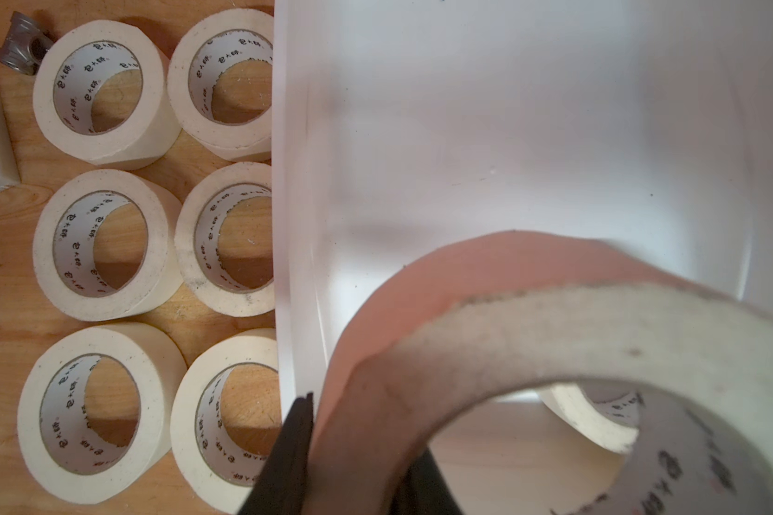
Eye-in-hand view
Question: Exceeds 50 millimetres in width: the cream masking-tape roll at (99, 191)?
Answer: yes

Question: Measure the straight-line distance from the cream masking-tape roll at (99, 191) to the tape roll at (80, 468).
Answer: ~0.199 metres

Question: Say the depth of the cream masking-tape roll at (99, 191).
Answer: ~0.256 metres

